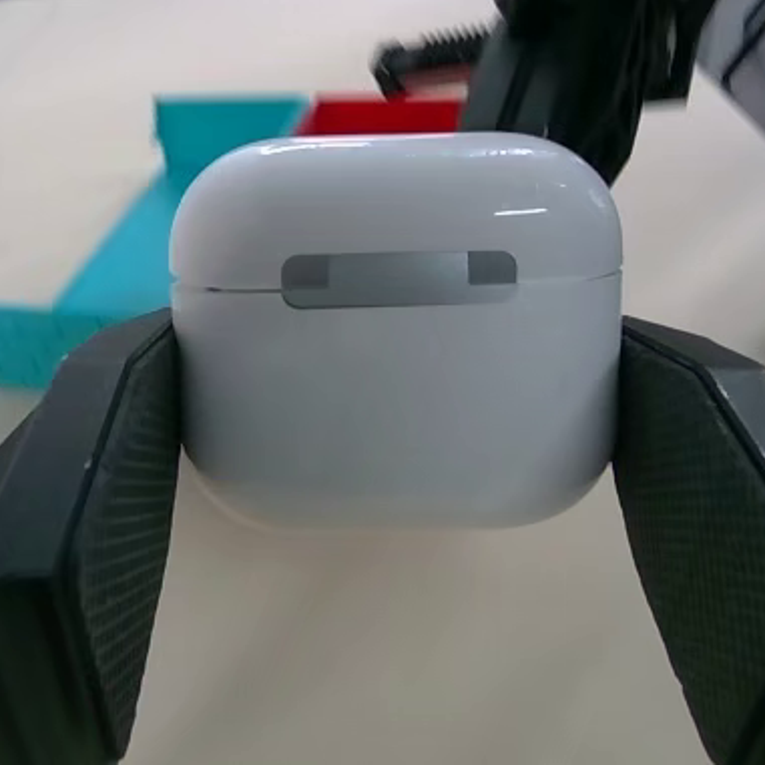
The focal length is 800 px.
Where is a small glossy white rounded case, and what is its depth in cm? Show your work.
Pixel: (396, 304)
Edges: (175, 329), (619, 329)
Apparent span = 619 − 175 = 444 px
Actual span ≈ 5.1 cm
Distance = focal length × actual span ÷ apparent span = 800 × 5.1 ÷ 444 = 9.2 cm
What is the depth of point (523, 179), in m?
0.087
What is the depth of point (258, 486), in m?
0.091
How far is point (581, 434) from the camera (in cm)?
8.9
